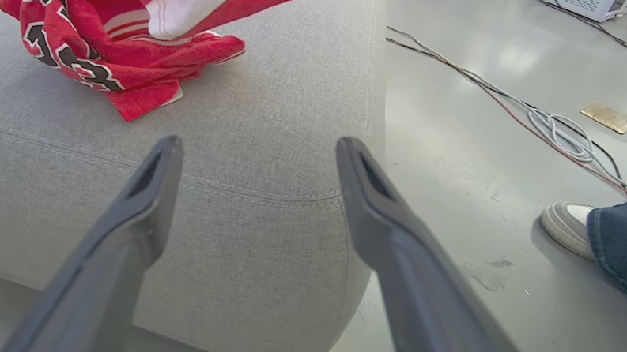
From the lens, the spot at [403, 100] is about 1070 millimeters away.
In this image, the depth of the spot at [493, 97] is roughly 1173 millimeters.
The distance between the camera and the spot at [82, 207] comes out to 302 millimeters.
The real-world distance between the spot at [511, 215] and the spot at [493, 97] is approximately 480 millimeters.
